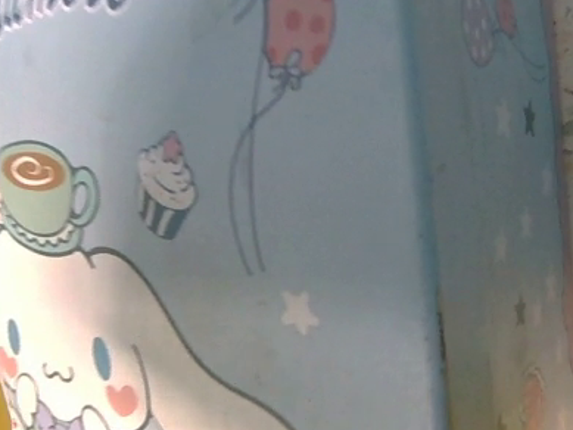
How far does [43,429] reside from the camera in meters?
0.127

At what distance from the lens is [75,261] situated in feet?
0.358

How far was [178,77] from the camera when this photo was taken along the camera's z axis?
0.277 ft

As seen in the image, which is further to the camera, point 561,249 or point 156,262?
point 561,249

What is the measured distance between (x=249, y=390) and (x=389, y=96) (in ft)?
0.154

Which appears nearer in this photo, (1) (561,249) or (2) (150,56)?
(2) (150,56)

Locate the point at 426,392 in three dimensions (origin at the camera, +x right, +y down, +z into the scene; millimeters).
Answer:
(16, 20, 66)

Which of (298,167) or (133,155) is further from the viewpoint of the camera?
(133,155)

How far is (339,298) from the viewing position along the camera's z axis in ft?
0.236

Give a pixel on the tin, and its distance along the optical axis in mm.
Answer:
[252,199], 79 mm

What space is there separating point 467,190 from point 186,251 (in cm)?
4.2

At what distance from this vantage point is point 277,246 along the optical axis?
3.04 inches

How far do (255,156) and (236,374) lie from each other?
3.3 cm

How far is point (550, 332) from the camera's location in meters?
0.107

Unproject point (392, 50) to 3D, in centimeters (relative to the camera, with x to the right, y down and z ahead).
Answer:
(1.2, -1.8, 6.3)

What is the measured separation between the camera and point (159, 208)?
9.1 centimetres

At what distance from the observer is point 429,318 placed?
65 millimetres

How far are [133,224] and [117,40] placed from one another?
0.030 metres
